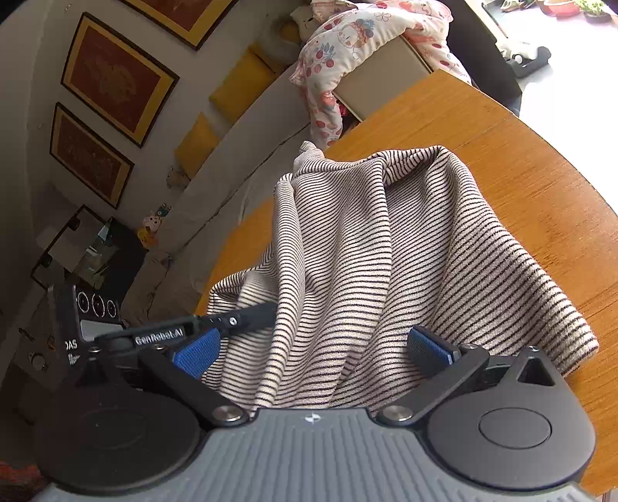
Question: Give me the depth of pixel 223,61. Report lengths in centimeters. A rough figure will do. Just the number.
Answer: 129

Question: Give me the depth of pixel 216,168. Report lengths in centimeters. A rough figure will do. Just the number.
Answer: 163

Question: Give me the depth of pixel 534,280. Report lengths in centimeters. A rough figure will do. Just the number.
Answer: 10

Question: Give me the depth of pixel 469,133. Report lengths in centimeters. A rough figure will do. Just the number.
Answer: 22

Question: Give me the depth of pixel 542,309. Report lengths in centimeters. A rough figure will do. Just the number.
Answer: 9

